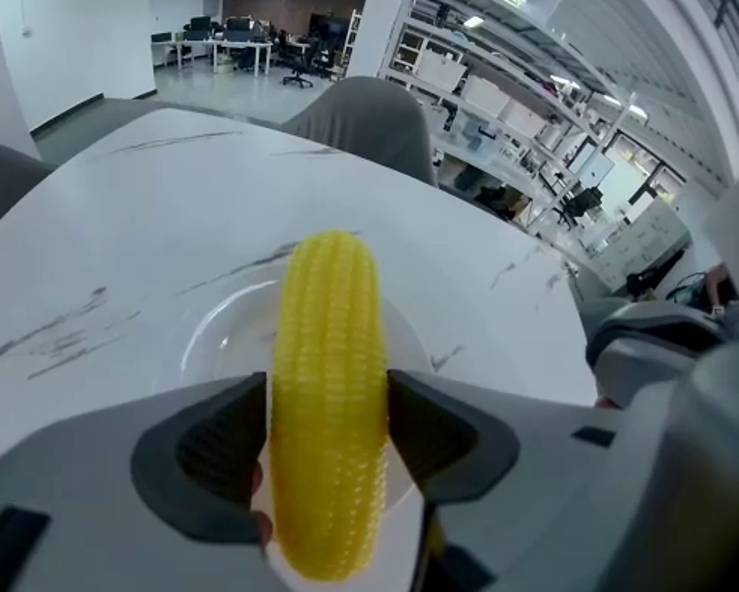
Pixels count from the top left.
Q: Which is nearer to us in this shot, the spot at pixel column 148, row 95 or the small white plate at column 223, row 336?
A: The small white plate at column 223, row 336
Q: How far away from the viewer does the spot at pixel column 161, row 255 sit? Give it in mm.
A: 116 millimetres
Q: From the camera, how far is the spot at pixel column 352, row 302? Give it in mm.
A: 90 millimetres
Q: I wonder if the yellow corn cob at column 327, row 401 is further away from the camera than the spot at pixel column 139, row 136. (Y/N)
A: N
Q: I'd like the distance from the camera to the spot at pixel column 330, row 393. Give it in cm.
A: 8.0 centimetres
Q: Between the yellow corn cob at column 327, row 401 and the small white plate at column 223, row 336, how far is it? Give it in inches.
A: 3.0 inches
